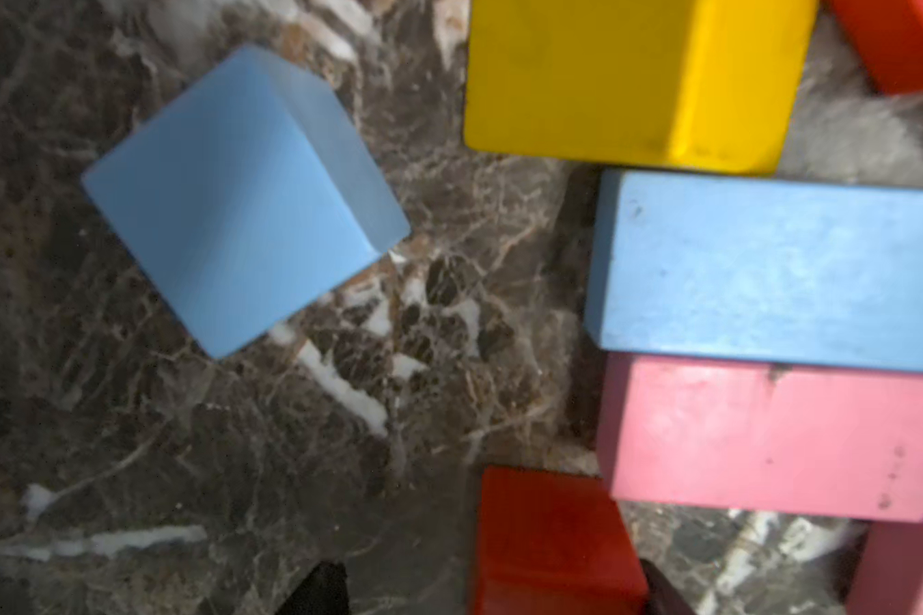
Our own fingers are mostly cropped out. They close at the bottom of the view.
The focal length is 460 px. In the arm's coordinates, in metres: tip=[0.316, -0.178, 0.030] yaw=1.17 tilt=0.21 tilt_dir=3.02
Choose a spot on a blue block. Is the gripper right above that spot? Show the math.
Blue block: pixel (248, 204)
Spot straight below the gripper: (475, 579)
Offset right in the image ≈ -0.029 m
Offset up in the image ≈ 0.071 m
Image right, in the arm's axes = (cos(yaw), sin(yaw)) = (cos(1.17), sin(1.17)) = (0.390, 0.921)
Image up, in the arm's axes = (-sin(yaw), cos(yaw)) = (-0.921, 0.390)
Move = offset right × image right + offset up × image up = -0.029 × (0.390, 0.921) + 0.071 × (-0.921, 0.390) = (-0.077, 0.001) m
Goal = tip + move = (0.316, -0.178) + (-0.077, 0.001) = (0.239, -0.177) m
Length of the move = √((-0.077)² + 0.001²) = 0.077 m
Lined up (within 0.02 m)? 0.077 ≥ 0.02, so no
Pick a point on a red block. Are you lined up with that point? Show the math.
Red block: pixel (557, 577)
Spot straight below the gripper: (475, 579)
Offset right in the image ≈ 0.015 m
Offset up in the image ≈ 0.013 m
Image right, in the arm's axes = (cos(yaw), sin(yaw)) = (cos(1.17), sin(1.17)) = (0.390, 0.921)
Image up, in the arm's axes = (-sin(yaw), cos(yaw)) = (-0.921, 0.390)
Move = offset right × image right + offset up × image up = 0.015 × (0.390, 0.921) + 0.013 × (-0.921, 0.390) = (-0.006, 0.019) m
Goal = tip + move = (0.316, -0.178) + (-0.006, 0.019) = (0.310, -0.159) m
Length of the move = √((-0.006)² + 0.019²) = 0.01992 m
Lined up (within 0.02 m)? 0.01992 < 0.02, so yes
